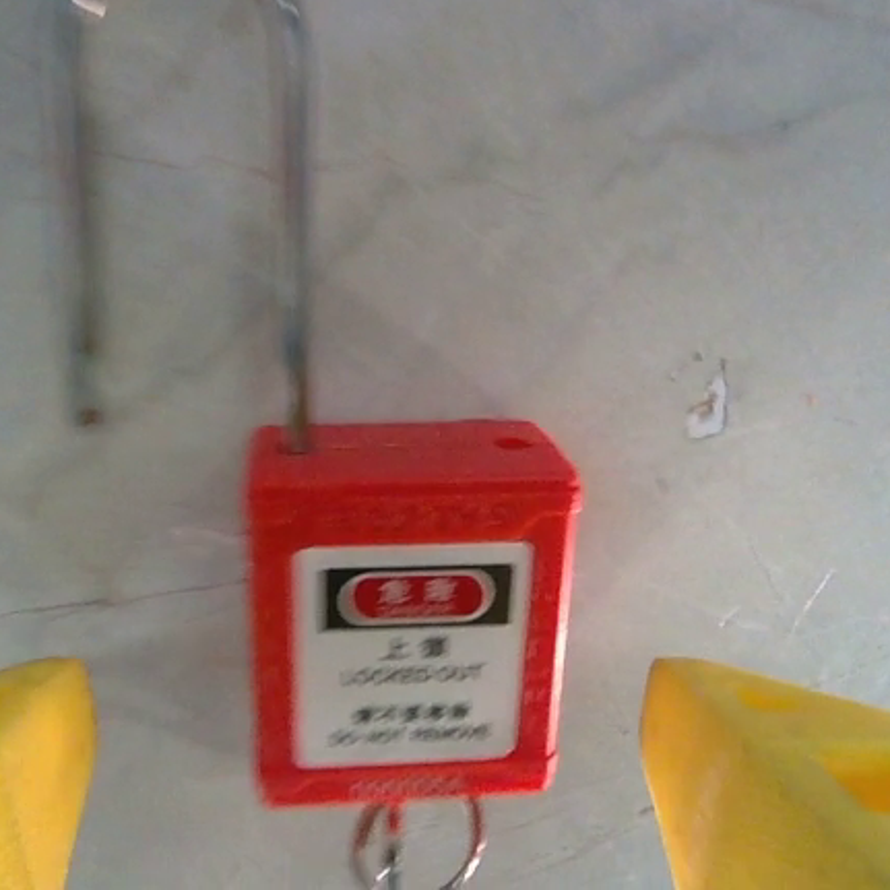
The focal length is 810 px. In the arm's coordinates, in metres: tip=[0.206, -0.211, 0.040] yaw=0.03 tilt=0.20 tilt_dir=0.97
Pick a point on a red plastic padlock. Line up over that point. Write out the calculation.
Red plastic padlock: at (411, 612)
Where the gripper would land: (364, 680)
Offset right in the picture ≈ 0.006 m
Offset up in the picture ≈ 0.009 m
Picture right, in the arm's axes = (cos(yaw), sin(yaw)) = (cos(0.03), sin(0.03)) = (1.000, 0.030)
Picture up, in the arm's axes = (-sin(yaw), cos(yaw)) = (-0.030, 1.000)
Move = offset right × picture right + offset up × picture up = 0.006 × (1.000, 0.030) + 0.009 × (-0.030, 1.000) = (0.006, 0.009) m
Target = tip + move = (0.206, -0.211) + (0.006, 0.009) = (0.212, -0.202) m
Distance to move = √(0.006² + 0.009²) = 0.011 m
Already lined up (within 0.02 m)? 0.011 < 0.02, so yes
